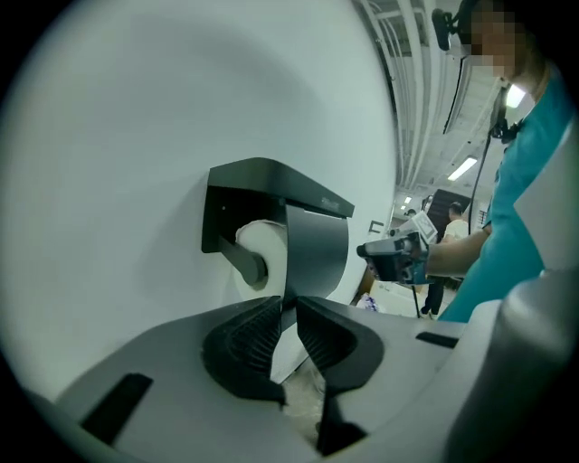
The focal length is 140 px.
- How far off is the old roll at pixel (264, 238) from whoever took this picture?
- 12.1 cm
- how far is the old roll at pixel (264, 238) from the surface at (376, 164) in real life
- 102.6 cm
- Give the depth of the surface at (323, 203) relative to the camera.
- 13.1 cm
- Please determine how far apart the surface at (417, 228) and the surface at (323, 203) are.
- 26.7 cm
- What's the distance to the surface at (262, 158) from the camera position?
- 7.4 cm
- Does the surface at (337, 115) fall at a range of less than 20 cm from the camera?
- nope
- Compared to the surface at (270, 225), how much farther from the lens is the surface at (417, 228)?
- 12.1 cm
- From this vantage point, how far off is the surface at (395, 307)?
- 128.9 cm
